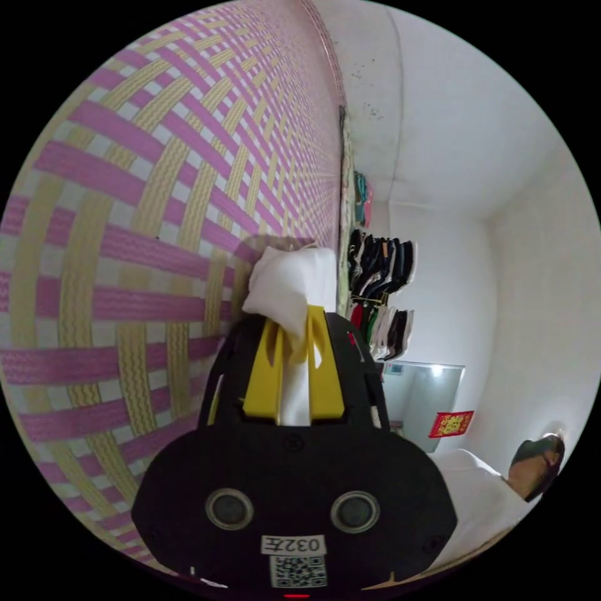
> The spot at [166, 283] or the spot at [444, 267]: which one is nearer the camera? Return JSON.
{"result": "spot at [166, 283]"}
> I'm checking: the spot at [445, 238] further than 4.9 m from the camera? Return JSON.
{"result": false}
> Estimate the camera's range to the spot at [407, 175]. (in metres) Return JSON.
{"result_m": 1.7}
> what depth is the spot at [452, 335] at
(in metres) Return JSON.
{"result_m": 2.0}
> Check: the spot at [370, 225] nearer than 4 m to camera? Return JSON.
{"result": true}
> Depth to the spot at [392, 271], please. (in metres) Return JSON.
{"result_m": 1.1}
